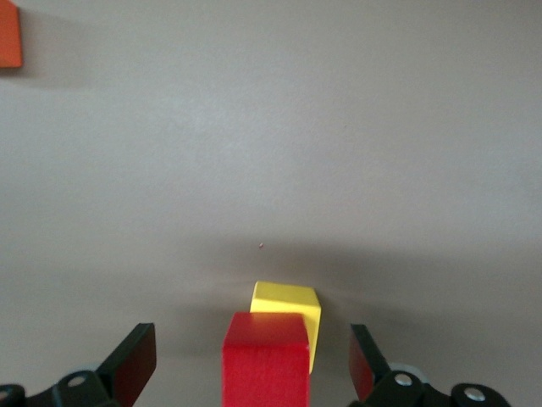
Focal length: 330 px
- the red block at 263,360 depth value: 18.5 cm
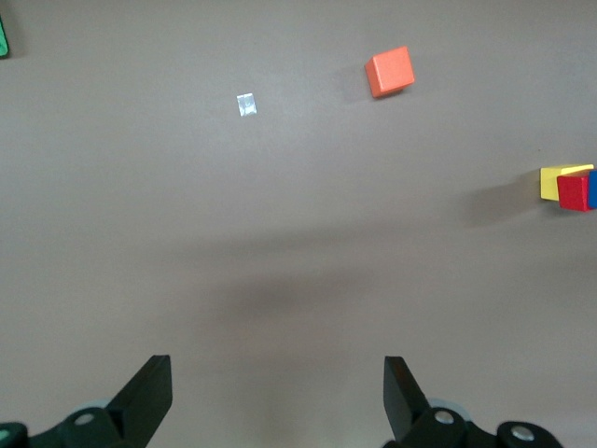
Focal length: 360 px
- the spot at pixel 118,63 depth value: 51.7 cm
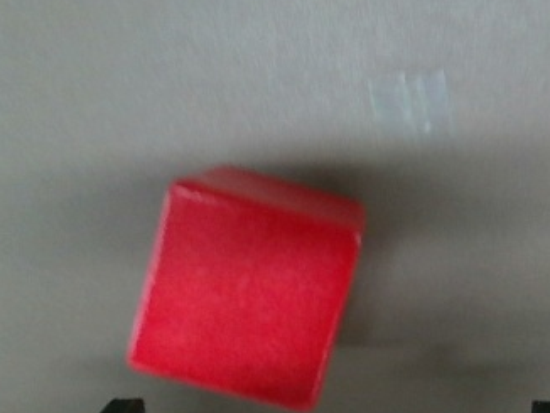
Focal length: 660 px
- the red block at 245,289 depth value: 16.6 cm
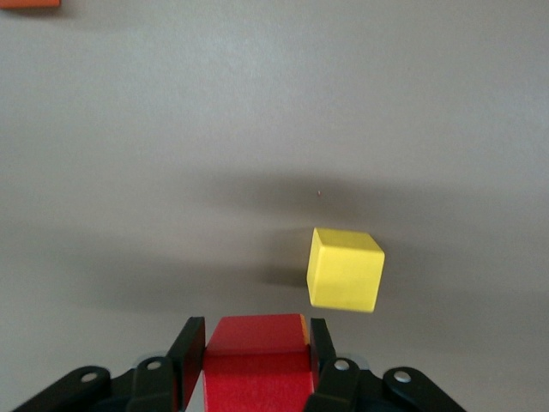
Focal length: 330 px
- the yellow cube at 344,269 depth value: 25.0 cm
